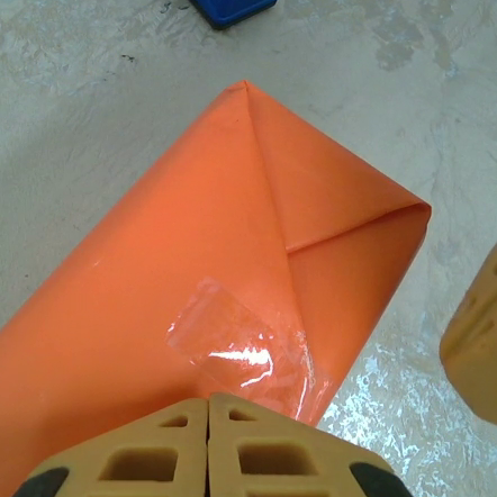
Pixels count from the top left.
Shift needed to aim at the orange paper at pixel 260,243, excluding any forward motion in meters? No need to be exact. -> 0.01 to the right, 0.03 up
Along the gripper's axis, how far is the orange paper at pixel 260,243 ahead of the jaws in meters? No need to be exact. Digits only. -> 0.03
